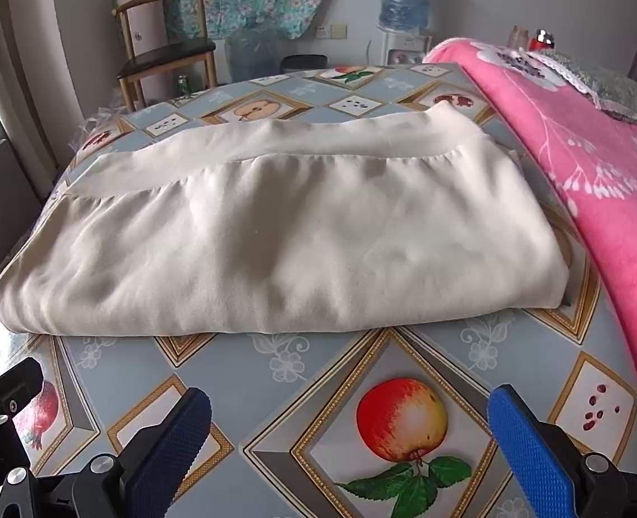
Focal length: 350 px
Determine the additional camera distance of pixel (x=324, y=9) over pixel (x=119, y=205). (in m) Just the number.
1.225
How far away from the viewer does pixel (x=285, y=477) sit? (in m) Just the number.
0.163
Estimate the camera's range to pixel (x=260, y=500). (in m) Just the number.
0.154
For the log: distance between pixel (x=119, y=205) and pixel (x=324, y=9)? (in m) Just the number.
1.793
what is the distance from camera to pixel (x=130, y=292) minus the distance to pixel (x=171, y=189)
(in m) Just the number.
-0.078
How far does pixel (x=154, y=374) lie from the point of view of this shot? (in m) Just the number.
0.208
